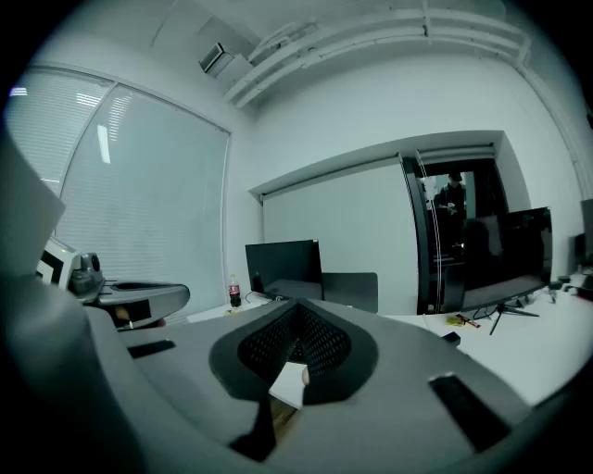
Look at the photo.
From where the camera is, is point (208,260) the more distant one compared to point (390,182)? yep
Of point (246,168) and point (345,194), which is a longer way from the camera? point (246,168)
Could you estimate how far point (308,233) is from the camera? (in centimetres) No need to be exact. 115 centimetres
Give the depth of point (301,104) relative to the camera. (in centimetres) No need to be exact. 108 centimetres
